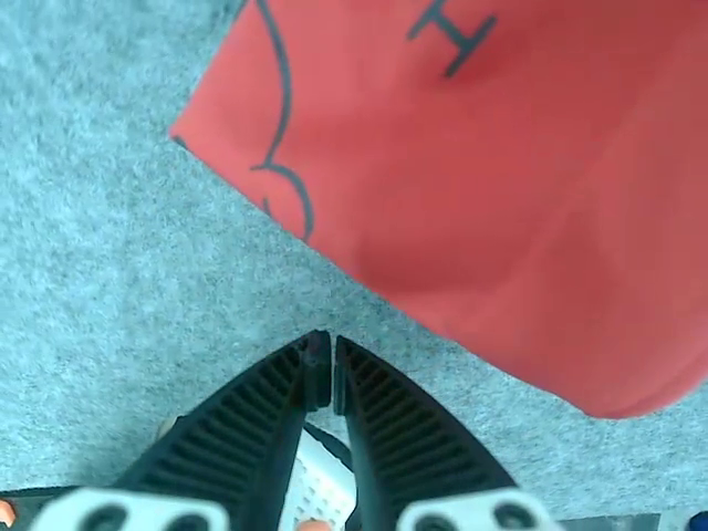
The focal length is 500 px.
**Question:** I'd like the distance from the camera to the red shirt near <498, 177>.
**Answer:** Roughly 0.119 m

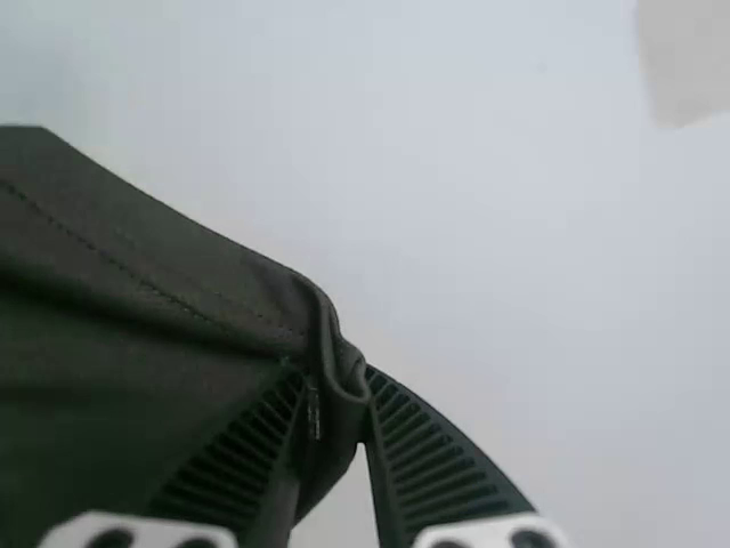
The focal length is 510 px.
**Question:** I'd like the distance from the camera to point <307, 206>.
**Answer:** Roughly 0.282 m

